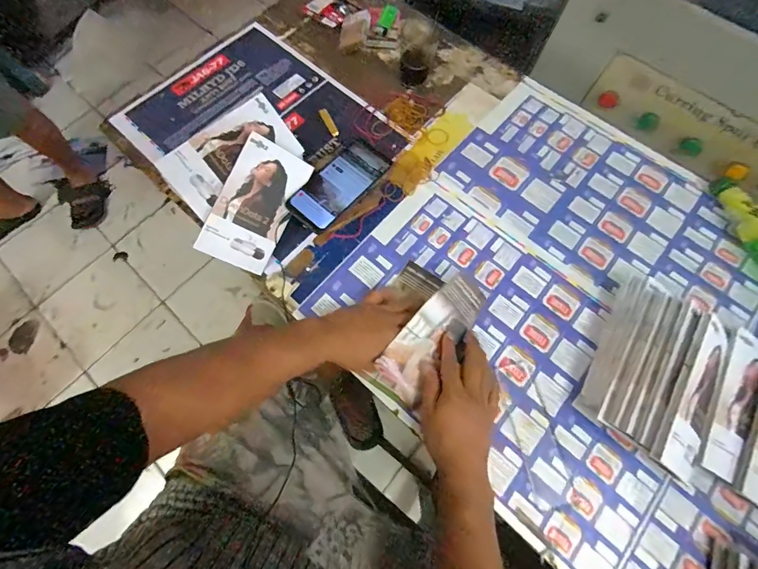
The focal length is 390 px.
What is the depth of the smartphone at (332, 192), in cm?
56.9
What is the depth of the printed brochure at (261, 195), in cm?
54.3
